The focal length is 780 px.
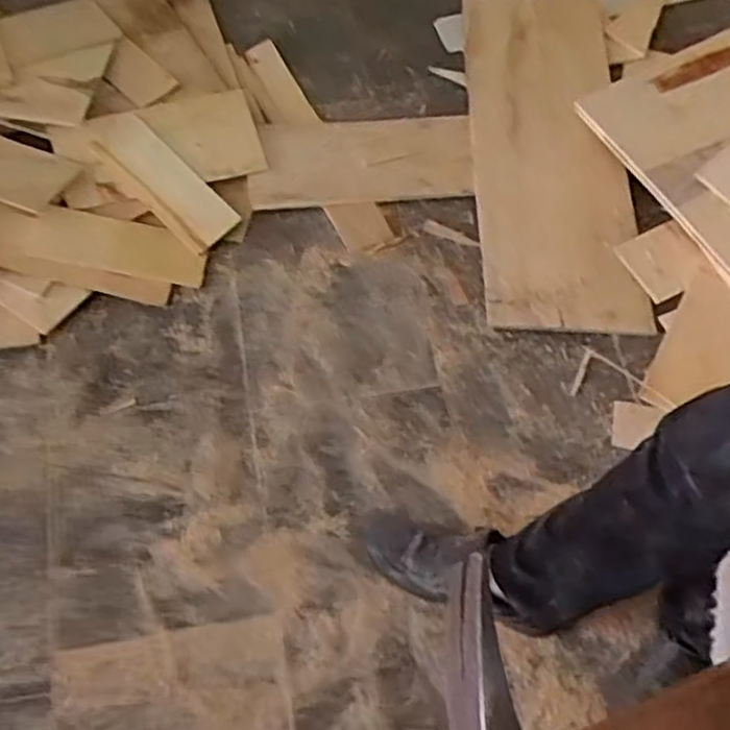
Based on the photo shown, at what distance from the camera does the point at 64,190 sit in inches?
52.78

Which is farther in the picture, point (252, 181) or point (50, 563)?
point (252, 181)

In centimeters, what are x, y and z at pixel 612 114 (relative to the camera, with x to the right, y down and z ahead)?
(44.3, -44.8, 139.2)

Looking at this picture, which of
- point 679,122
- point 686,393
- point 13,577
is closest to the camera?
point 13,577

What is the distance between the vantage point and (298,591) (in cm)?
108.4

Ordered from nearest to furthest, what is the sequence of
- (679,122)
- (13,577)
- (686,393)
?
(13,577), (686,393), (679,122)

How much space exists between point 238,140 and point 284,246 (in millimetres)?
213

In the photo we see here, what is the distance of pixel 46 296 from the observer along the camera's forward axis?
1.265m

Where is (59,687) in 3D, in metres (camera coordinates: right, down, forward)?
(-0.404, 0.427, 1.030)

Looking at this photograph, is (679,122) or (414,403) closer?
(414,403)

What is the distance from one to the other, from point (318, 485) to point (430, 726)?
0.368 meters

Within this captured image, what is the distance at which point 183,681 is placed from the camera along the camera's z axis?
103.3 cm

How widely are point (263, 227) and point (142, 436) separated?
1.370ft

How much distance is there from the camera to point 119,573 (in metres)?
1.092

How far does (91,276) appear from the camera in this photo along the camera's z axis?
4.207 ft

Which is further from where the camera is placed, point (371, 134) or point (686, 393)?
point (371, 134)

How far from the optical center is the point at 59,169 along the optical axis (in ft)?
4.434

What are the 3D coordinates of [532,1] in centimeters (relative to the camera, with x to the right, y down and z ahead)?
(32.4, -70.3, 150.7)

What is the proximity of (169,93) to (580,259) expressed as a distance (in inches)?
33.06

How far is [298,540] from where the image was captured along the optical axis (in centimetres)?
111.8

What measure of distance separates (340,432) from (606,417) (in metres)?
0.411

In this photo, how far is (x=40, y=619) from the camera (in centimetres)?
106.7

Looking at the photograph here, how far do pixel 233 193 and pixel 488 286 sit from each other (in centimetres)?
47.4
